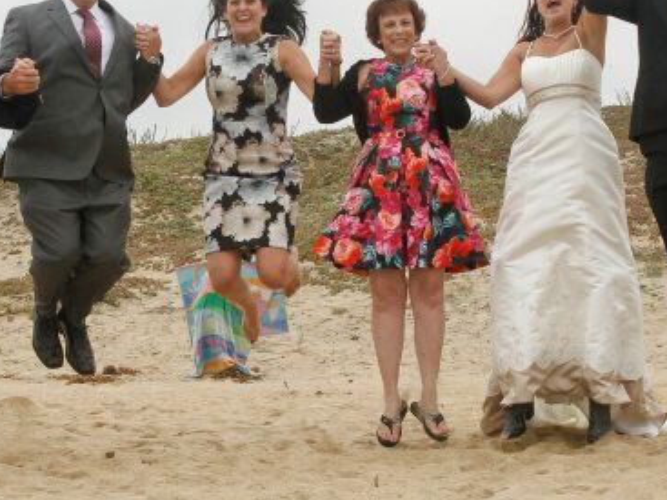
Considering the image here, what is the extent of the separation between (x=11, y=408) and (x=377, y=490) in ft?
10.4

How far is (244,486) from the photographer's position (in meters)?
6.45

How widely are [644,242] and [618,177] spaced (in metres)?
10.1

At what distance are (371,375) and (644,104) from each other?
4.88 meters

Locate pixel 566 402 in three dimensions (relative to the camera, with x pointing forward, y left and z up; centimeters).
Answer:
(737, -107, -70)

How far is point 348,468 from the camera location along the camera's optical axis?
270 inches

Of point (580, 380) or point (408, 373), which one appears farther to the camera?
point (408, 373)

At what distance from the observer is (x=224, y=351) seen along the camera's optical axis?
38.0 feet

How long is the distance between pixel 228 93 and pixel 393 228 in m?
1.18

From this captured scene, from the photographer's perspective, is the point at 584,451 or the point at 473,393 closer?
the point at 584,451

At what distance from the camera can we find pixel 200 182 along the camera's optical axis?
2079 centimetres

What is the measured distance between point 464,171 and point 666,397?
1132cm

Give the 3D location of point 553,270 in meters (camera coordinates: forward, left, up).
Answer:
(7.19, -0.99, -0.09)

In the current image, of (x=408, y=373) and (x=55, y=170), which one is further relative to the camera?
(x=408, y=373)

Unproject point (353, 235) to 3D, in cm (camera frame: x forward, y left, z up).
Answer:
(739, -9, 7)

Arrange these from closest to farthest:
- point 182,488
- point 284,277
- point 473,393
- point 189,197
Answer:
point 182,488, point 284,277, point 473,393, point 189,197

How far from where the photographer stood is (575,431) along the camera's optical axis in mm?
7580

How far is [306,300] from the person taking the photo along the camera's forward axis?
624 inches

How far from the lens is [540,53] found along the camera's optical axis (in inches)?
295

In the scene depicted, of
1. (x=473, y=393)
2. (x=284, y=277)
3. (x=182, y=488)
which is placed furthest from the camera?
(x=473, y=393)

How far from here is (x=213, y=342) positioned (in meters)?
11.6

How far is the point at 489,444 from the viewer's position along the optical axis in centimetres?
740

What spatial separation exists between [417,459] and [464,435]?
0.77 meters
